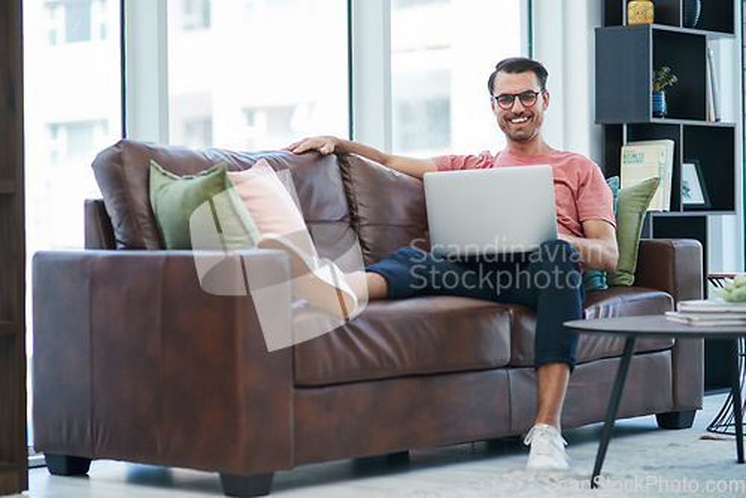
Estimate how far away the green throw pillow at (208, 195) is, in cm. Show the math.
Opposite edges: (151, 207), (246, 208)
Real span ~ 24.6 cm
Span in pixels = sqrt((246 - 151)**2 + (208 - 207)**2) = 95 px
Focal length ~ 1840 px
Distance from the camera = focal length * real span / span in pixels = 1840 * 24.6 / 95 = 476.5 cm
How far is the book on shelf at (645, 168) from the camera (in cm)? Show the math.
Opposite edges: (650, 140), (650, 211)
Real span ~ 31.1 cm
Span in pixels = 211 - 140 = 71 px
Distance from the camera = focal length * real span / span in pixels = 1840 * 31.1 / 71 = 806.0 cm
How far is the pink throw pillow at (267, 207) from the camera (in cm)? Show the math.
Opposite edges: (258, 160), (311, 256)
Real span ~ 30.2 cm
Span in pixels = sqrt((311 - 258)**2 + (256 - 160)**2) = 110 px
Distance from the camera = focal length * real span / span in pixels = 1840 * 30.2 / 110 = 505.2 cm
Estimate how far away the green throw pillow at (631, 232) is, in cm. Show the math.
Opposite edges: (640, 182), (612, 286)
Real span ~ 38.0 cm
Span in pixels = sqrt((640 - 612)**2 + (286 - 182)**2) = 108 px
Distance from the camera = focal length * real span / span in pixels = 1840 * 38.0 / 108 = 647.4 cm
